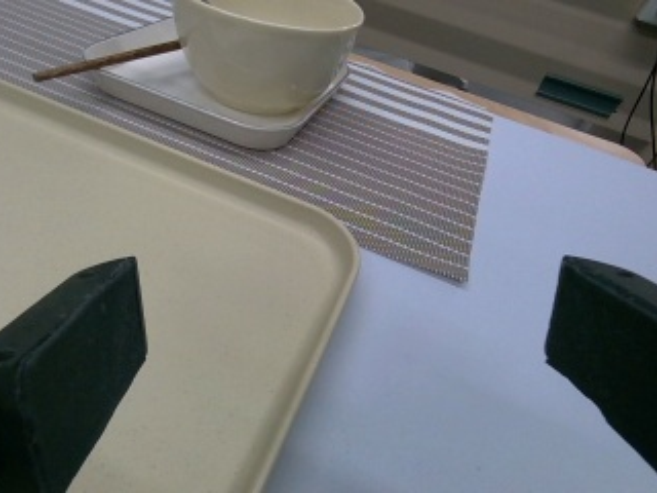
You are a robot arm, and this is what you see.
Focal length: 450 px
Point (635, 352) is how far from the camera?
About 74 mm.
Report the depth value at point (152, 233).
Maybe 192 mm.
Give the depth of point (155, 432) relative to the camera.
Its depth is about 132 mm.
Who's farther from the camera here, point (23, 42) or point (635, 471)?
The more distant is point (23, 42).
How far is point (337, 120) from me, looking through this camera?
It's roughly 314 mm from the lens.
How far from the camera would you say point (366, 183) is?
Around 262 mm.
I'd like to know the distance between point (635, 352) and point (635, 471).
The distance is about 125 mm.
